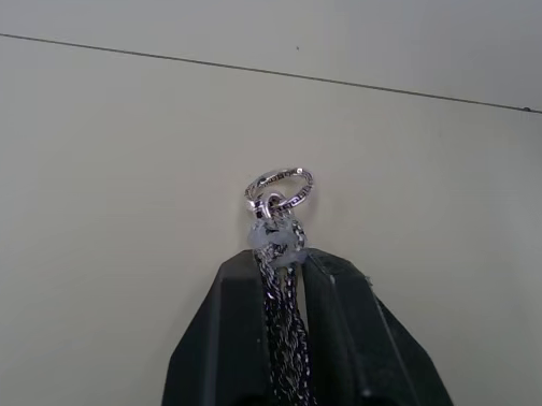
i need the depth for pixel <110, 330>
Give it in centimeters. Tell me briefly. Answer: The distance from the camera to pixel <110, 330> is 9.1 cm.
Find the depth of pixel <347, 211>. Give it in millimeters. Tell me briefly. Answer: The estimated depth of pixel <347, 211> from the camera is 116 mm.
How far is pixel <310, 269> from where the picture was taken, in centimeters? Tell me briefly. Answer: Pixel <310, 269> is at a depth of 8.5 cm.
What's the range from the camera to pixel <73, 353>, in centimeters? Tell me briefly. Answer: Pixel <73, 353> is at a depth of 8.8 cm.
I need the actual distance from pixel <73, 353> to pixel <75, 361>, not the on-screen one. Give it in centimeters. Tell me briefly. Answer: The direct distance between pixel <73, 353> and pixel <75, 361> works out to 0.2 cm.
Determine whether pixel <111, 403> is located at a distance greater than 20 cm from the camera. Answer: No.
